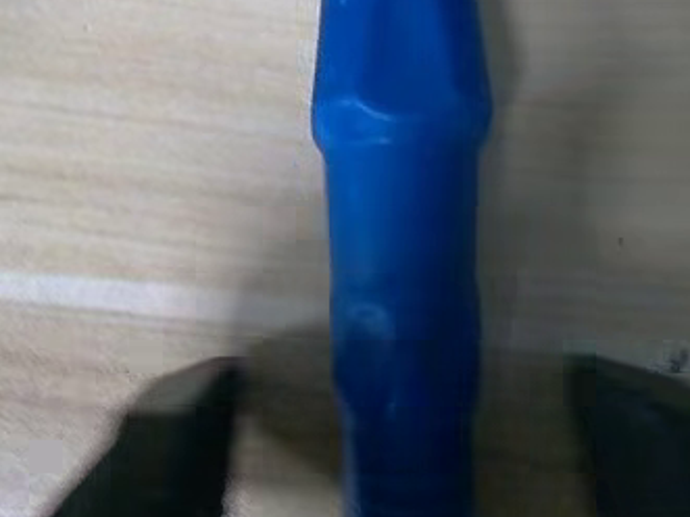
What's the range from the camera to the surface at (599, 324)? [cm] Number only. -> 10.2
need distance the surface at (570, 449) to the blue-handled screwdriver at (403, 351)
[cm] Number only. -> 2.8
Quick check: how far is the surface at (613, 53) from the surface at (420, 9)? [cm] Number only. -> 2.8
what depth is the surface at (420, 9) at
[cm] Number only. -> 9.2
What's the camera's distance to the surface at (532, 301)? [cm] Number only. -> 10.3
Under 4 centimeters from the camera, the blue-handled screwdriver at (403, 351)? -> No
